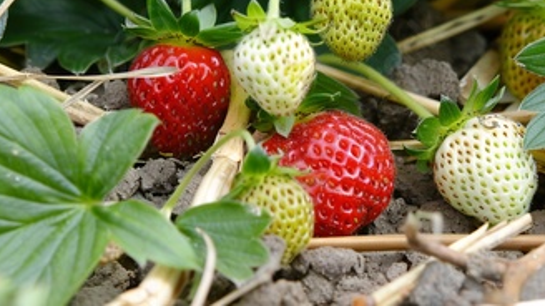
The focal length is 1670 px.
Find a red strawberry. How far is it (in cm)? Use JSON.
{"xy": [339, 168], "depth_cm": 43.4}
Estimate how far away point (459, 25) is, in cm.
54.3
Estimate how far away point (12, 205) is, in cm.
39.7
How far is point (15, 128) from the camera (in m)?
0.400
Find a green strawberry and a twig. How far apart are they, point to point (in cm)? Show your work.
Green strawberry: pixel (479, 158), depth ≈ 44.1 cm
Twig: pixel (454, 236), depth ≈ 43.5 cm
Offset in the image plane ≈ 2.1 cm
Depth offset = 44.1 - 43.5 = 0.6 cm
Straight-line distance = √(offset in the image plane² + depth offset²) = √(2.1² + 0.6²) = 2.2 cm
